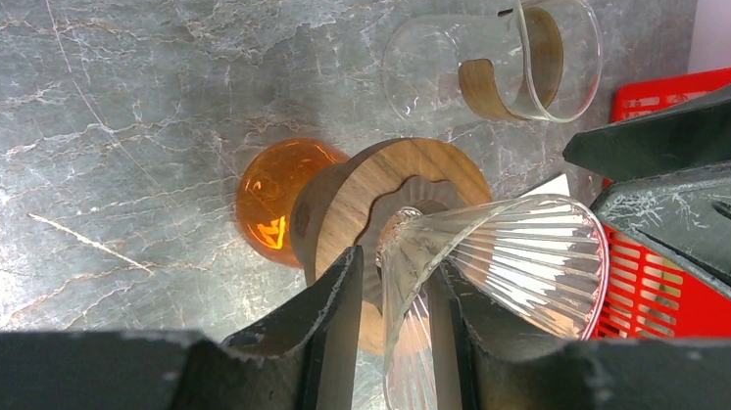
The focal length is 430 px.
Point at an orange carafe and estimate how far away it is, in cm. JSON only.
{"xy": [287, 164], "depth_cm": 28.8}
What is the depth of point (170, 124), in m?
0.249
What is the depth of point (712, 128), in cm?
17.9
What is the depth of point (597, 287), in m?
0.161
